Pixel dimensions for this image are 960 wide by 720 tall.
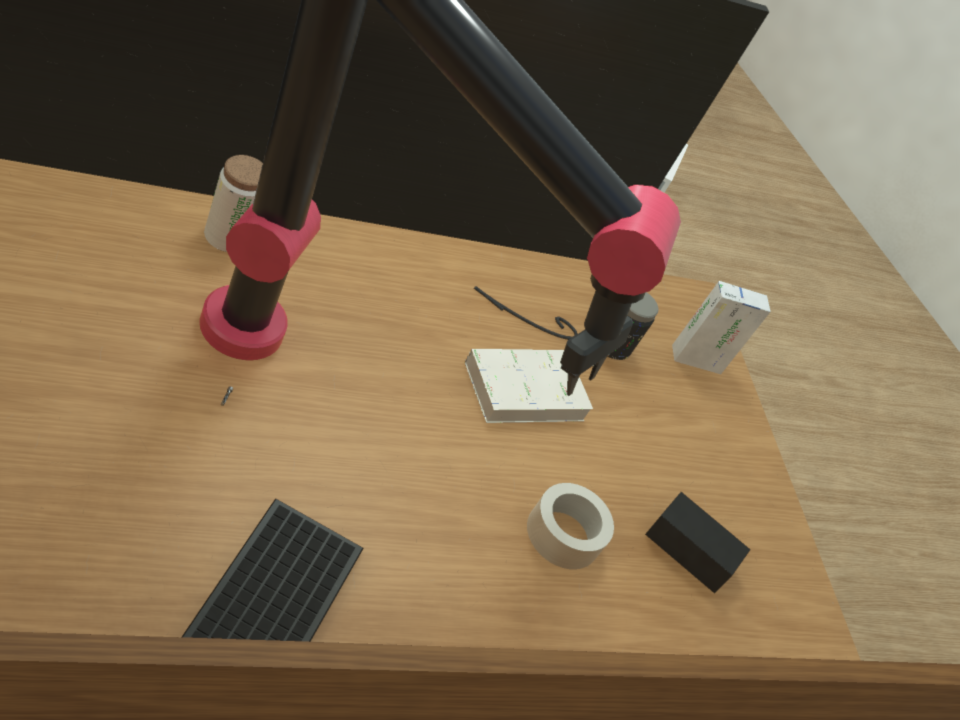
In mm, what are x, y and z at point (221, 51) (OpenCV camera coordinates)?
(-448, -534, 2040)

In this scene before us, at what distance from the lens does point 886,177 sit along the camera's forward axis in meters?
4.254

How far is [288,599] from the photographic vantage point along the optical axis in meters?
1.411

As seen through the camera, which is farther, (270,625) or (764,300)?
(764,300)

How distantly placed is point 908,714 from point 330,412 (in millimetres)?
870

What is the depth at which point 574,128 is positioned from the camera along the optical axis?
1.331 m

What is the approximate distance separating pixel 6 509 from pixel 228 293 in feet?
1.369

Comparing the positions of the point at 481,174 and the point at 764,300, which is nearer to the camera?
the point at 764,300

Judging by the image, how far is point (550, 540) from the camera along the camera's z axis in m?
1.596

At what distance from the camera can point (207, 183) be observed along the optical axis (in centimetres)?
225.8

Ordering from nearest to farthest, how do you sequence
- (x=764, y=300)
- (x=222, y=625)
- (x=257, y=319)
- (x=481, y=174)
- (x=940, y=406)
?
(x=222, y=625) < (x=257, y=319) < (x=764, y=300) < (x=481, y=174) < (x=940, y=406)

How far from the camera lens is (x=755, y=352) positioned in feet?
11.858

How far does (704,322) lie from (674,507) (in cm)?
36.9

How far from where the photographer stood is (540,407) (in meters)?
1.761

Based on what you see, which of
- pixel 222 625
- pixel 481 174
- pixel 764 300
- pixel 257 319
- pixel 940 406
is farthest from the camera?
pixel 940 406

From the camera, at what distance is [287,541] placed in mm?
1464

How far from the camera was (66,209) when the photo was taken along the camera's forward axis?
1.712 m

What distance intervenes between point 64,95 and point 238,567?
3.459 ft

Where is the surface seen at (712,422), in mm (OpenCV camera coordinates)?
(382, 103, 1932)

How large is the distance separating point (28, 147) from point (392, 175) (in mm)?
671

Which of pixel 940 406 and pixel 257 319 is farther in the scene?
pixel 940 406

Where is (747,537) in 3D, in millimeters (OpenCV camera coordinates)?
(407, 270, 1789)

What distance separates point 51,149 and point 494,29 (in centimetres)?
83.2
